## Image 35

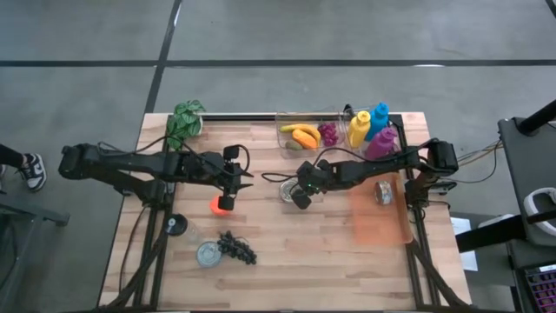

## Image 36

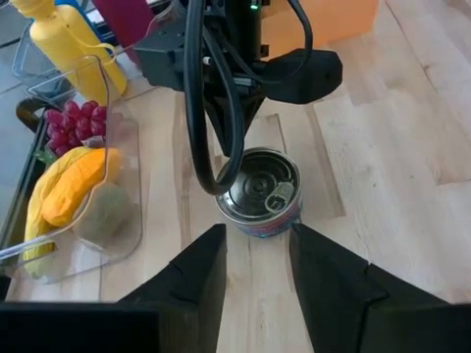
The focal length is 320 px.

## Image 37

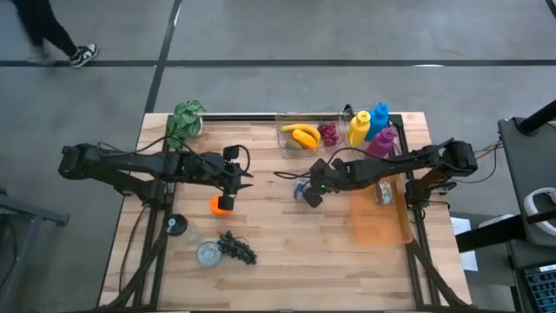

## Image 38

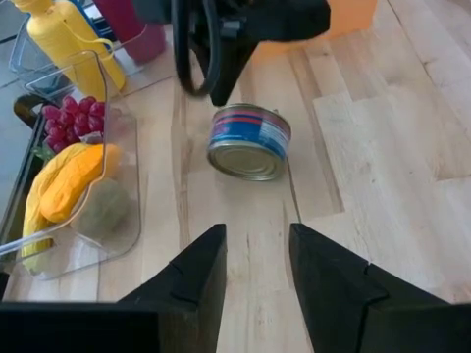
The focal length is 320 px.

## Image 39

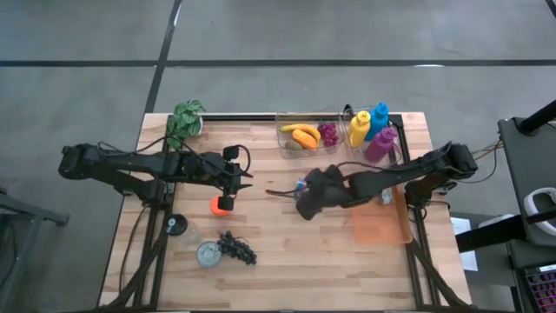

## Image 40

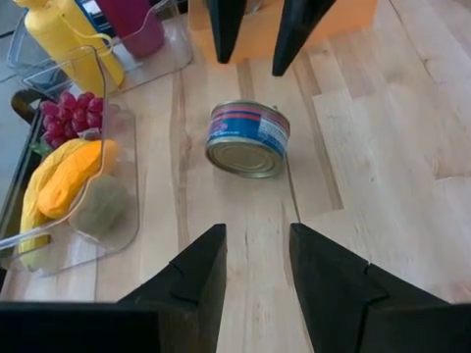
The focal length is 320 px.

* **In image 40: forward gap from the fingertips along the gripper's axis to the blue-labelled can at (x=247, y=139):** 187 millimetres
